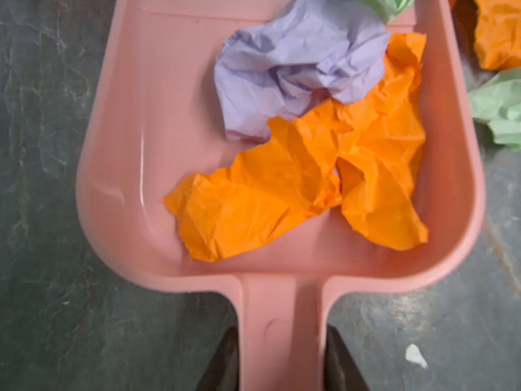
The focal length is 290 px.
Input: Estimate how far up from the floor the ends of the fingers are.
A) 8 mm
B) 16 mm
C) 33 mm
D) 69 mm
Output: C
